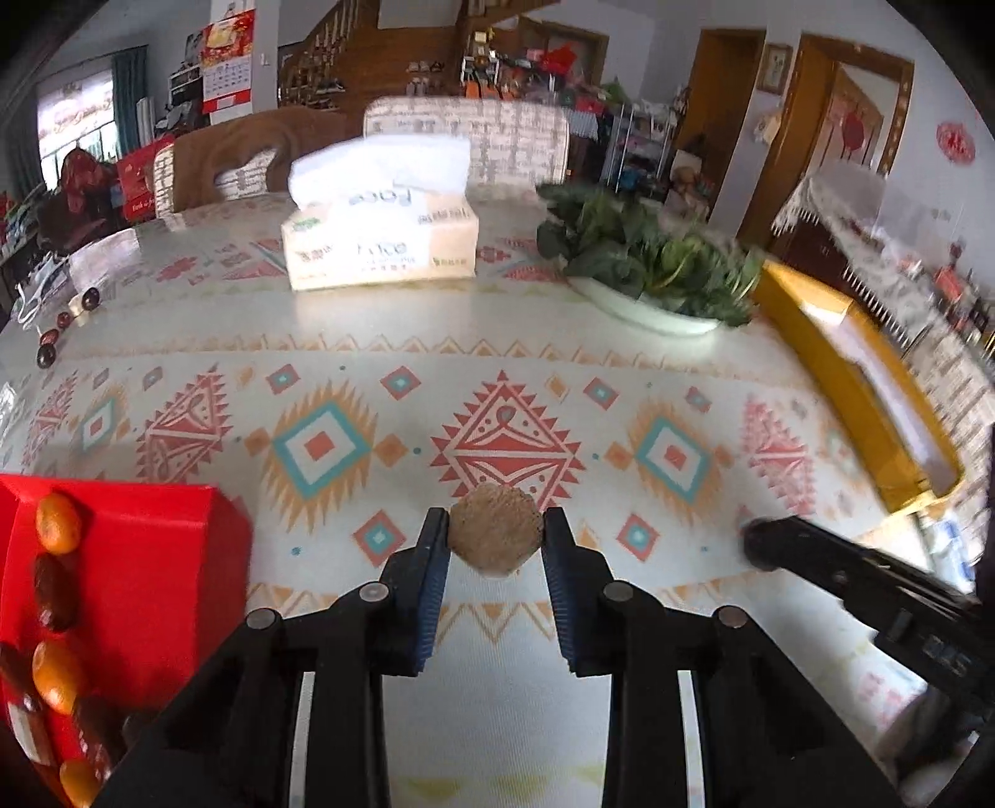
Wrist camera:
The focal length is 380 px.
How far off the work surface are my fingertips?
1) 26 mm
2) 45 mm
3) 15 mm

1

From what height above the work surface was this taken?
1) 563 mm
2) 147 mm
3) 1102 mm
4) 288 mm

2

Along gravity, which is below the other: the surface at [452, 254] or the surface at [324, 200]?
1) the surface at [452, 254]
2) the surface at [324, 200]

1

